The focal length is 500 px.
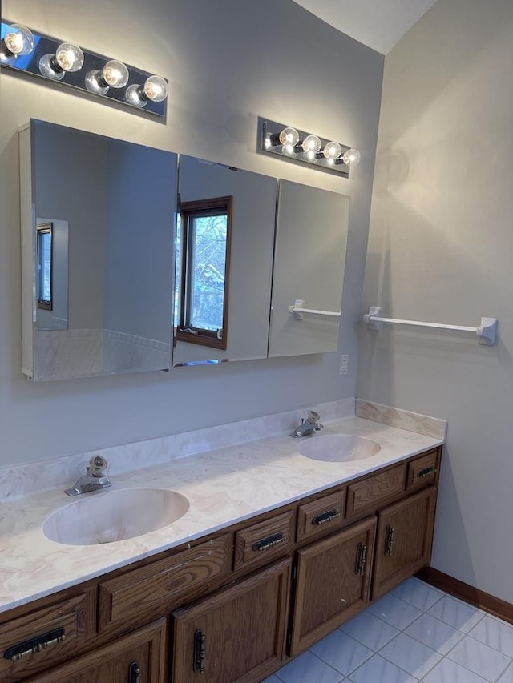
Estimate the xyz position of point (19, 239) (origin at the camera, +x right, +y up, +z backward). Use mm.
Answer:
(-707, 304, -1482)

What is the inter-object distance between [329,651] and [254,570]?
738 millimetres

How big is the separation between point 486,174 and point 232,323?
4.38 ft

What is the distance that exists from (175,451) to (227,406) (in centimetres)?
31

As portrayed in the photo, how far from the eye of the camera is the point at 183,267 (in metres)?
1.83

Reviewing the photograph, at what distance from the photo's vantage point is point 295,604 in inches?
70.1

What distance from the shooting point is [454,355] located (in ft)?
7.77

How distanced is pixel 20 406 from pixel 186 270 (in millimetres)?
731

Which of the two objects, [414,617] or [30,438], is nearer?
[30,438]

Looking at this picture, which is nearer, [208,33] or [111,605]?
[111,605]

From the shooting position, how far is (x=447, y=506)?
2.45 m

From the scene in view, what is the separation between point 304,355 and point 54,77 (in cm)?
154

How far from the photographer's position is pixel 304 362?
8.02ft

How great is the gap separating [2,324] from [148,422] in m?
0.63

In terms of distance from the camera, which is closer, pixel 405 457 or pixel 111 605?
pixel 111 605

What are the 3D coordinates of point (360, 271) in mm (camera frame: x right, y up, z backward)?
(560, 381, -2678)

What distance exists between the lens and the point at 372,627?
2.20 m

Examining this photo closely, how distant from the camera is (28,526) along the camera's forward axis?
4.47 ft

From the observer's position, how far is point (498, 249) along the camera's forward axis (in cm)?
221

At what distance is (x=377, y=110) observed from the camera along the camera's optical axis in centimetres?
256

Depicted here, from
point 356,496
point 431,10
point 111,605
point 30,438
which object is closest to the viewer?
point 111,605

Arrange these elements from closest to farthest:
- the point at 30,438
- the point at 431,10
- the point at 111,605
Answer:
1. the point at 111,605
2. the point at 30,438
3. the point at 431,10

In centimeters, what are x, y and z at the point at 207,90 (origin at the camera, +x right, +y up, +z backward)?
(-18, 94, -185)
